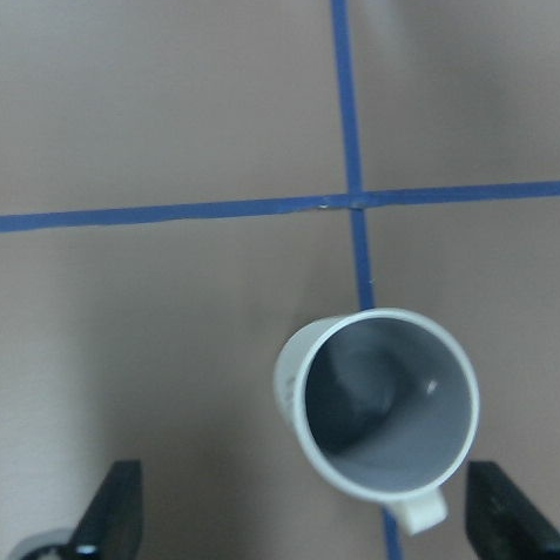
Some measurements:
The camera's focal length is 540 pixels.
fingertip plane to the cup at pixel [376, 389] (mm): 170
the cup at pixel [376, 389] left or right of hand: right
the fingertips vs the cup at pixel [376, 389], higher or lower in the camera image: lower
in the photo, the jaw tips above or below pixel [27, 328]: below
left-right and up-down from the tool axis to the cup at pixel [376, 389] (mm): 58 right; 28 down
